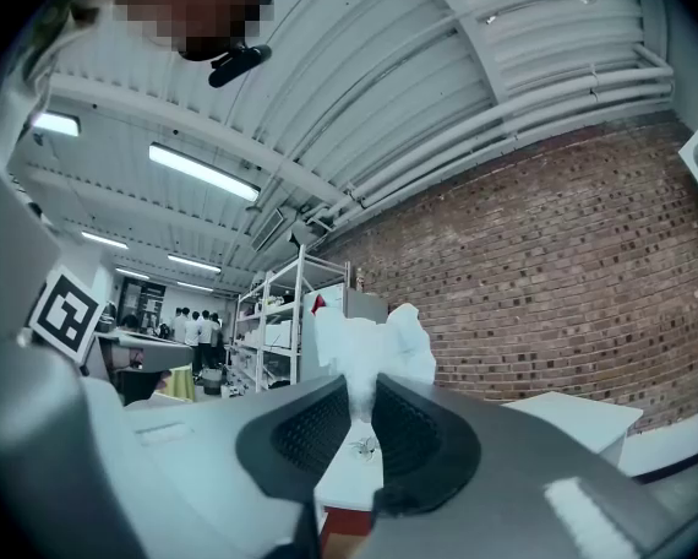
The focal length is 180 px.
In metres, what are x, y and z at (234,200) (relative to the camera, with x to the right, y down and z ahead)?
(-1.634, -1.121, 2.321)

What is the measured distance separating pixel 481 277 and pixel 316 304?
1187 mm

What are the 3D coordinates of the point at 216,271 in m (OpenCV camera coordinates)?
(-3.159, -0.203, 3.925)

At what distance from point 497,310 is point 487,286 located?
0.569 feet

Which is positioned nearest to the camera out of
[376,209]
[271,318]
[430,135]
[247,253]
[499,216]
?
[499,216]

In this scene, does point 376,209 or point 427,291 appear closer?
point 427,291

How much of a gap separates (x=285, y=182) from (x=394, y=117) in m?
1.390

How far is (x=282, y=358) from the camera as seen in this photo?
7.773 ft

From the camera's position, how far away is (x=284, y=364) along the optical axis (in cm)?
236.1

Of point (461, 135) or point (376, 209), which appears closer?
point (461, 135)

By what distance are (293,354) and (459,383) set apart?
4.145 ft

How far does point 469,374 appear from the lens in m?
0.978

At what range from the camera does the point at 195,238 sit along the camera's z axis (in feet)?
10.512

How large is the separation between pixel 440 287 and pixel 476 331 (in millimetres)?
414

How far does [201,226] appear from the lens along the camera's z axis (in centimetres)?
272.8

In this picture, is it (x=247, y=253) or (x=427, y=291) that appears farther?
(x=247, y=253)

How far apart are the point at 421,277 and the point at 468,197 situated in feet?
2.470

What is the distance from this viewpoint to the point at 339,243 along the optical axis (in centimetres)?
240.8

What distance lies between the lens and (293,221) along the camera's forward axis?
2397 mm

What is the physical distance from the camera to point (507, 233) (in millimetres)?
976

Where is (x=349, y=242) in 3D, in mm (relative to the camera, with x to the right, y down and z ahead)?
(5, -463, 2263)

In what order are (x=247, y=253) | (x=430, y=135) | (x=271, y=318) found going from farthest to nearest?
(x=247, y=253) > (x=271, y=318) > (x=430, y=135)

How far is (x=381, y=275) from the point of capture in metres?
1.752
